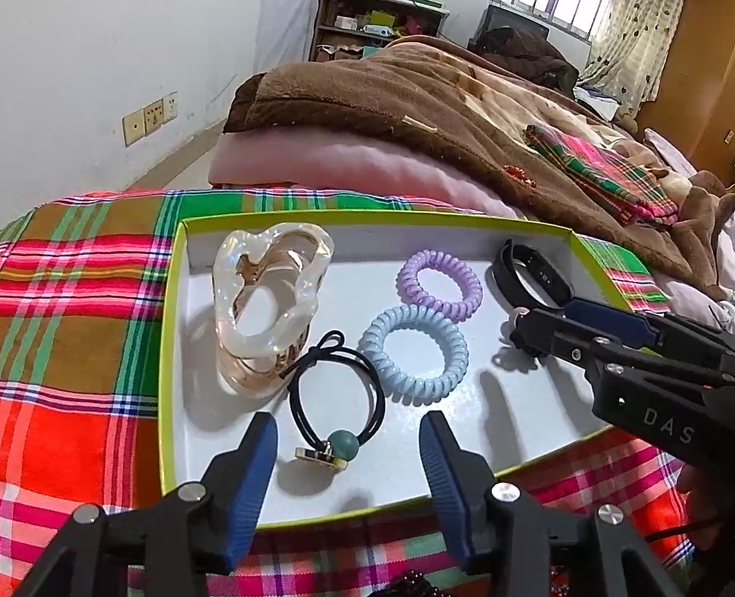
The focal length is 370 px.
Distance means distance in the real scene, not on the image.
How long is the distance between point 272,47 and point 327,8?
63.0 centimetres

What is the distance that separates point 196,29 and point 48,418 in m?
1.26

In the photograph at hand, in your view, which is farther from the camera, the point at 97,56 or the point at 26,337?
the point at 97,56

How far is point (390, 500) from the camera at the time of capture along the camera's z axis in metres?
0.13

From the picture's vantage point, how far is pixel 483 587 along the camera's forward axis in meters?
0.11

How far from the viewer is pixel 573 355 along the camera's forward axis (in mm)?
147

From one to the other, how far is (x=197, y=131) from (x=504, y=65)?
1.63 meters

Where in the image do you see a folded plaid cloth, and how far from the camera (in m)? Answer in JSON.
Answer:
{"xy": [593, 168], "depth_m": 0.602}

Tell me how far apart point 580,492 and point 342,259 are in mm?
191

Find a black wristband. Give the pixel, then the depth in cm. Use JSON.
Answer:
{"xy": [533, 271], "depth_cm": 25.5}

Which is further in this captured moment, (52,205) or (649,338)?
(52,205)

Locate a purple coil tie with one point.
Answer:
(440,284)

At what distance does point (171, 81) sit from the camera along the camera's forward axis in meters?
0.89

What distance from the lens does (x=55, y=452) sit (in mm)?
106

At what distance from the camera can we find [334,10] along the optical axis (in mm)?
1707

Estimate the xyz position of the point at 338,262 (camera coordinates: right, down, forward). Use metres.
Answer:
(-0.017, -0.022, 0.222)

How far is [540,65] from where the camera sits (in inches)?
66.61

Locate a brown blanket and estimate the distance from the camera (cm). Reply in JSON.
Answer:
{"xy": [412, 109], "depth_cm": 40.7}

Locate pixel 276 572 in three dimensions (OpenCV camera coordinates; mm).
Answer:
(-32, 100, 106)

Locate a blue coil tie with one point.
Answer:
[415, 353]

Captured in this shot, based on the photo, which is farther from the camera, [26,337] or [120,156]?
[120,156]

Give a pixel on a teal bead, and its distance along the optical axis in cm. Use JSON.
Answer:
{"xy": [344, 445], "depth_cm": 13.6}

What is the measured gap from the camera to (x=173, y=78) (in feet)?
2.93
